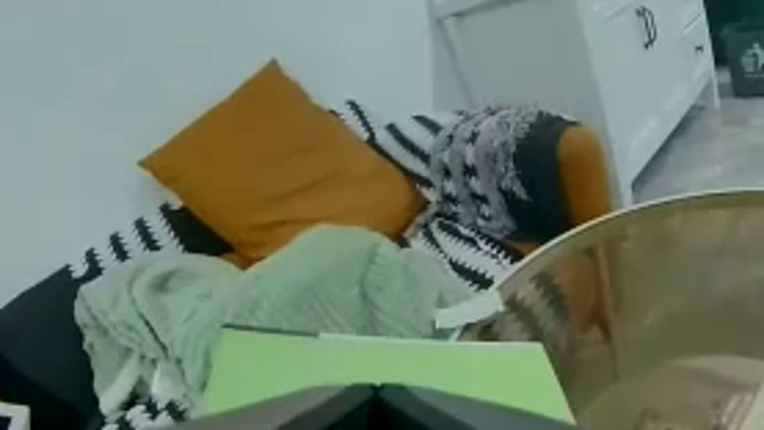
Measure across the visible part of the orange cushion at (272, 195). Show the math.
Real size ≈ 35.5 cm
Edge pixels: (229, 242), (340, 124)
Apparent size = sqrt((340 - 229)^2 + (242 - 124)^2) = 162 px
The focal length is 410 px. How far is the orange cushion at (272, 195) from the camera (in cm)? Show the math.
Depth = focal length * real size / apparent size = 410 * 35.5 / 162 = 89.8 cm
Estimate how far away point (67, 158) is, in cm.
80.1
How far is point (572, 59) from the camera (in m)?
0.964
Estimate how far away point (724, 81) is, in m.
1.624
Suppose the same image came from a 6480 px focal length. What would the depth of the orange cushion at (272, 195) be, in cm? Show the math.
Depth = focal length * real size / apparent size = 6480 * 35.5 / 162 = 1420.0 cm
